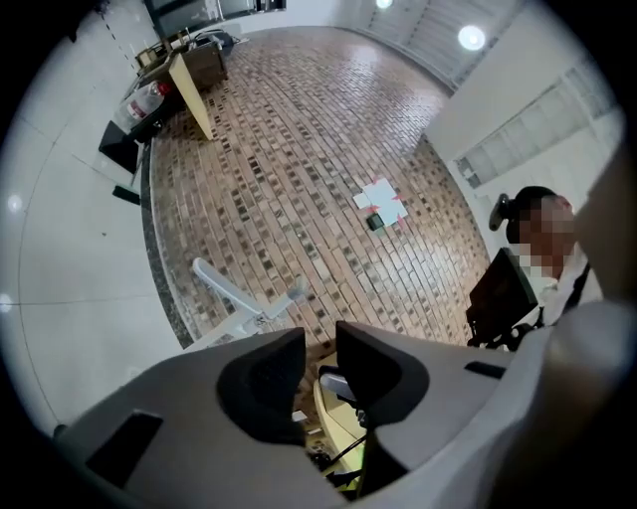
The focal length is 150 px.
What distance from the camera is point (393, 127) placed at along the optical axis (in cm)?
102.5

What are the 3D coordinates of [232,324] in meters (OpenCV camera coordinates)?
(-0.142, 0.119, 0.209)

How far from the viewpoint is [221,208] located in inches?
30.74

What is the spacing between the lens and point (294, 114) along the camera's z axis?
3.046 ft

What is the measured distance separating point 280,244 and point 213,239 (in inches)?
15.63

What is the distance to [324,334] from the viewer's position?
756 mm

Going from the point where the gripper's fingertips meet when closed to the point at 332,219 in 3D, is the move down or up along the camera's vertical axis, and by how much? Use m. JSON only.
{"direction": "up", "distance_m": 0.239}

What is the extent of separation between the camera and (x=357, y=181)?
2.945 ft

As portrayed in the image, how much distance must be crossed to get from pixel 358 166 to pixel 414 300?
954mm

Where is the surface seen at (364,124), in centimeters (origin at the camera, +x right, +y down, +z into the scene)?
(36.7, -104.1, 98.6)

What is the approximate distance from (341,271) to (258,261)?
0.456m

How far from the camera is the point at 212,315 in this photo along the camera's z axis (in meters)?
0.696

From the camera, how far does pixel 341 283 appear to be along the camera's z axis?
80.4 centimetres

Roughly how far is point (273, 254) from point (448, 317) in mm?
1293

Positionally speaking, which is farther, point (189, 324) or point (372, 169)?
point (372, 169)

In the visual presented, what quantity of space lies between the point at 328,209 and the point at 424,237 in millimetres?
680

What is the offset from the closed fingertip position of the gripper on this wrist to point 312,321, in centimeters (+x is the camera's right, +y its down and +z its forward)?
(-5.0, 32.3, 64.9)

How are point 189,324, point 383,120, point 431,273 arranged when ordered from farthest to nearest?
point 383,120, point 431,273, point 189,324

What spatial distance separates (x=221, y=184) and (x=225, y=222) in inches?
10.44

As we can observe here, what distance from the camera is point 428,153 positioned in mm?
1034

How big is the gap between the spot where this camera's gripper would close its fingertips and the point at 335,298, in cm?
71.4

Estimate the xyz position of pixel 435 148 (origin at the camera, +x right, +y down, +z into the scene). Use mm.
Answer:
(1112, -994, 1062)

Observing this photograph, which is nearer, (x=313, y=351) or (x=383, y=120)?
(x=313, y=351)

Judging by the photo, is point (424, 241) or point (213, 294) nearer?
point (213, 294)

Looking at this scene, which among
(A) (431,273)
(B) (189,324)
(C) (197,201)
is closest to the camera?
(B) (189,324)

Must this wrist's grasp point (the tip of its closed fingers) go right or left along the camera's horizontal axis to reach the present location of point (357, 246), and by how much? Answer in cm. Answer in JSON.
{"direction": "right", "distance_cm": 20.8}

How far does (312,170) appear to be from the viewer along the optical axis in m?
0.873
